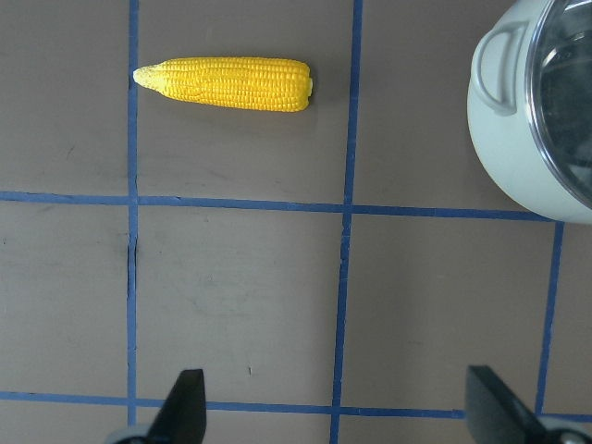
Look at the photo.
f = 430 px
Measured sideways from the fingers, the position of the pot near (529, 102) is 6.5 inches to the right.
From the fingertips, the distance to the corn near (235, 82) comes to 13.1 inches.
To point straight at the pot near (529, 102), the robot's hand shifts in its camera picture up.
For the fingertips to be even with the pot near (529, 102), the arm must advance 7.2 inches.
